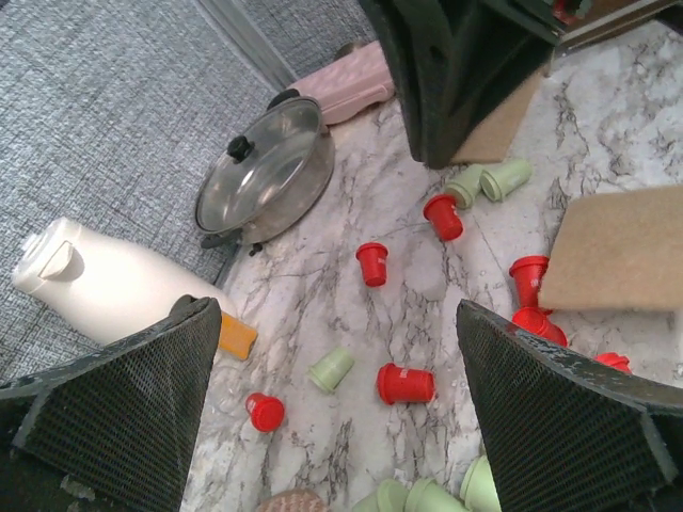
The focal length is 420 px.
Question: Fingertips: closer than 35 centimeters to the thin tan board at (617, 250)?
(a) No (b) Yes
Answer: b

